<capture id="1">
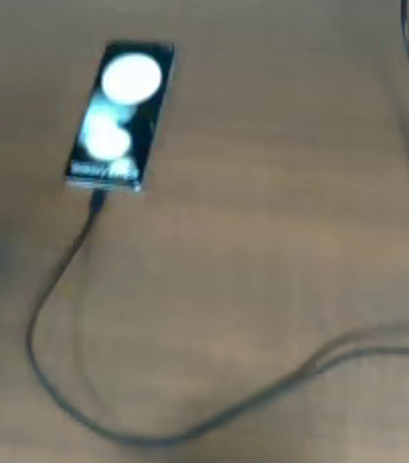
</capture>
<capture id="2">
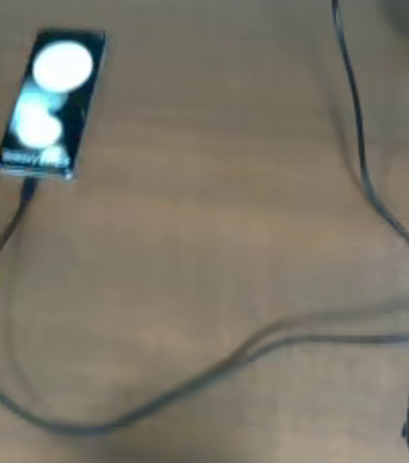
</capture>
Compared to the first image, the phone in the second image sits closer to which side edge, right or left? left
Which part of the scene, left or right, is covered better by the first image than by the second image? left
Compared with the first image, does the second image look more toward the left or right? right
